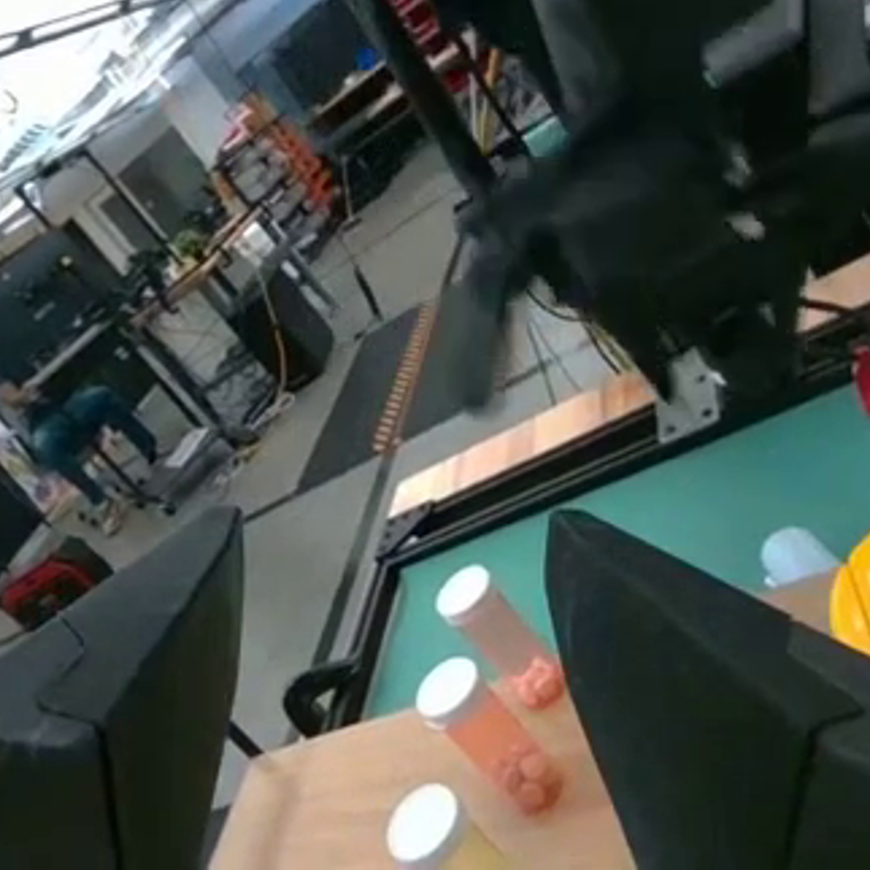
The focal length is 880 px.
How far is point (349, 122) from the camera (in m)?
5.330
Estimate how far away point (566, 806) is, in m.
0.322
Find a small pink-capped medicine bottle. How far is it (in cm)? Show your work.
Pixel: (463, 709)
Edge pixels: (430, 672), (556, 798)
Size in pixels = √((556 - 430)² + (798 - 672)²) = 178 px
Real size ≈ 6.6 cm
Distance = focal length × real size / size in pixels = 880 × 6.6 / 178 = 32.6 cm
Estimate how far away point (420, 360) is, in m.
3.869
